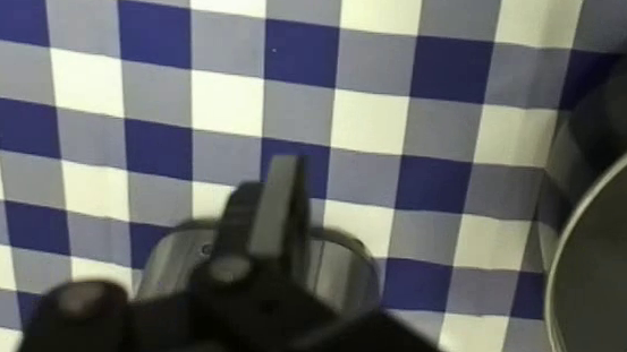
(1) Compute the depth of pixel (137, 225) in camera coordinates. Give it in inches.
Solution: about 22.6 inches
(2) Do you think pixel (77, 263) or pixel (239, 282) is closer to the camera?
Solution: pixel (239, 282)
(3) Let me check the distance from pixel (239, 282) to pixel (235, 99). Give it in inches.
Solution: about 15.6 inches
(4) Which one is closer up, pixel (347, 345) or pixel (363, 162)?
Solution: pixel (347, 345)
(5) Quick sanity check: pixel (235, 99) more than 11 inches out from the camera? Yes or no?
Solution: yes
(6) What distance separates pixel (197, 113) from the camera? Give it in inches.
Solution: about 20.3 inches
